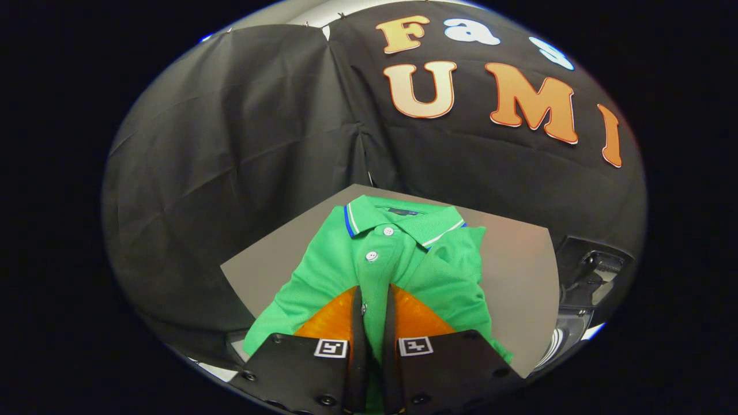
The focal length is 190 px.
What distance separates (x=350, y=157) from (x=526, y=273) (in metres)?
1.00

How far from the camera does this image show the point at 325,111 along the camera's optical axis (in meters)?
0.80

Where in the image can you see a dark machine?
(588, 276)

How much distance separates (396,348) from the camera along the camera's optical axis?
6.3cm

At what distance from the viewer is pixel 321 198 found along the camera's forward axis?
977 mm

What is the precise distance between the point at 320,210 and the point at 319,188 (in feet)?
2.05

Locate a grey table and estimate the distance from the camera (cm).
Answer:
(519, 276), 18.8 cm

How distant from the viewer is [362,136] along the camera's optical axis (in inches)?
38.31

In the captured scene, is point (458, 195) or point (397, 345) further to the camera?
point (458, 195)

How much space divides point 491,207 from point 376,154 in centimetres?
68.8

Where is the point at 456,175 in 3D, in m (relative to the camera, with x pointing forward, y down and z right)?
(0.831, -0.218, 0.393)

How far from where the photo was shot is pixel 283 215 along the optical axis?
2.775 feet

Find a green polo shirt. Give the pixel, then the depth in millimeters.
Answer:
(398,271), 155 millimeters

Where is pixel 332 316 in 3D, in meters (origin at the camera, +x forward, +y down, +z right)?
(0.094, 0.068, -0.024)

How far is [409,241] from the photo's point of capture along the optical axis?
0.596 ft

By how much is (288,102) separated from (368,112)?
17.02 inches

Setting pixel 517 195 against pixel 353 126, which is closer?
pixel 517 195

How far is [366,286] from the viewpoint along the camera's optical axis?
0.431ft

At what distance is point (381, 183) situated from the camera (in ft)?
3.64

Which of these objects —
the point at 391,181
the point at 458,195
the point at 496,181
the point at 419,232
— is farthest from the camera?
the point at 391,181
